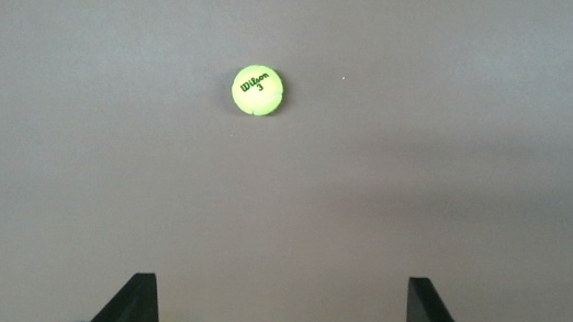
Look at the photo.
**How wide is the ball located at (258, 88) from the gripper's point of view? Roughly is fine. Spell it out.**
Three inches

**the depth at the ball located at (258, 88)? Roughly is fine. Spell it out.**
Twenty-two inches

